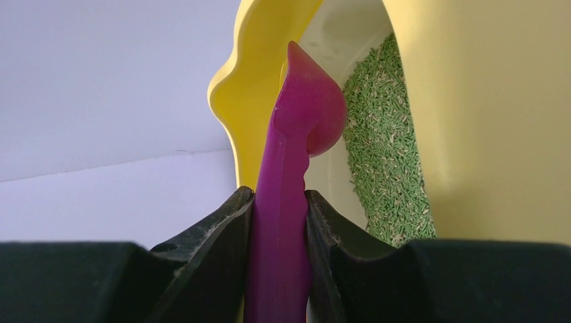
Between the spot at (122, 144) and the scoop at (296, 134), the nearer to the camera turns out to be the scoop at (296, 134).
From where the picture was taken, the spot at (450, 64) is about 6.5 centimeters away.
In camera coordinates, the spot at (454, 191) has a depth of 6.5 centimeters.
